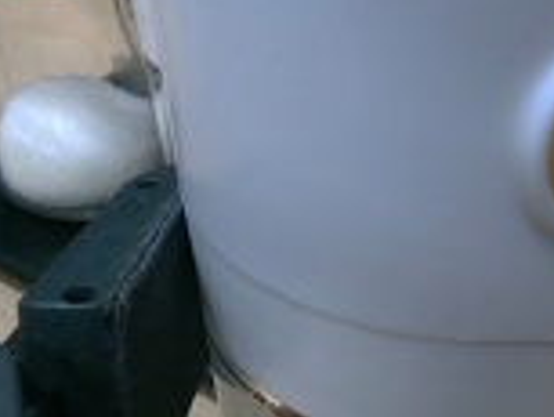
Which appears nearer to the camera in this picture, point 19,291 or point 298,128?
point 298,128

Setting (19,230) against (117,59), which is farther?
(19,230)

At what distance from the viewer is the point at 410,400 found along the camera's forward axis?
62 mm

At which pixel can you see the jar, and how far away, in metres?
[487, 88], 0.045 metres

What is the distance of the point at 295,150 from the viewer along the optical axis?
0.053m

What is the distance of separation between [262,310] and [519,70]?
3.1 cm

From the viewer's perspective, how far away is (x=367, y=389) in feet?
0.206

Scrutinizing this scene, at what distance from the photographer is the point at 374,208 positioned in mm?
53

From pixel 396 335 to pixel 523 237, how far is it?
13mm

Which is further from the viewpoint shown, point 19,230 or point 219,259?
point 19,230

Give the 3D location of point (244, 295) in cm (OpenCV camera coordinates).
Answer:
(-0.2, 0.7, 6.7)

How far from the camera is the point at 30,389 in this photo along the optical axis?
0.231 ft

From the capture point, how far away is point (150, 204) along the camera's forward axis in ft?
0.279

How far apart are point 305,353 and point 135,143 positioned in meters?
0.249

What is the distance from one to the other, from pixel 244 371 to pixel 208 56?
0.104 feet

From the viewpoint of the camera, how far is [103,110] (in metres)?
0.293

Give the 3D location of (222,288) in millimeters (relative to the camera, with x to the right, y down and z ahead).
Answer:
(-4, 7, 70)

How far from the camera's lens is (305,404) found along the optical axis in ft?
0.223
